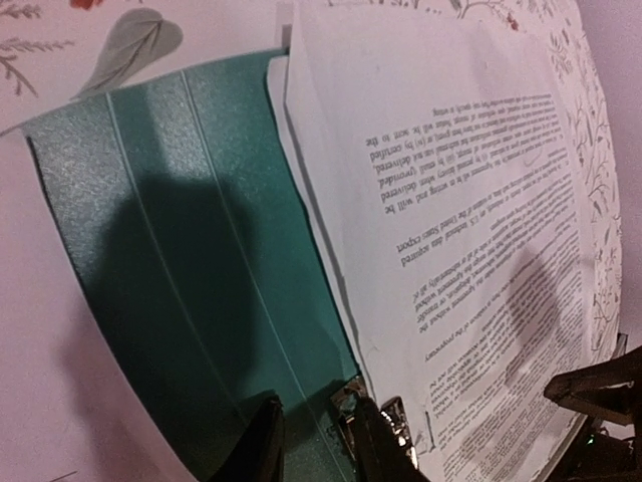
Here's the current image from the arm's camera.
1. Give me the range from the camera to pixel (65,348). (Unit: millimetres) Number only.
66
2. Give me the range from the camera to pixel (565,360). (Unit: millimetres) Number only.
199
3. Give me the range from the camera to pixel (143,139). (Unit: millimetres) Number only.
75
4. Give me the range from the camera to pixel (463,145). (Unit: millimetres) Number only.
132
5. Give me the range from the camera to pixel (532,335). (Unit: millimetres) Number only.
166
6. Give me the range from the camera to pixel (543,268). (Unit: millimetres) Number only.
171
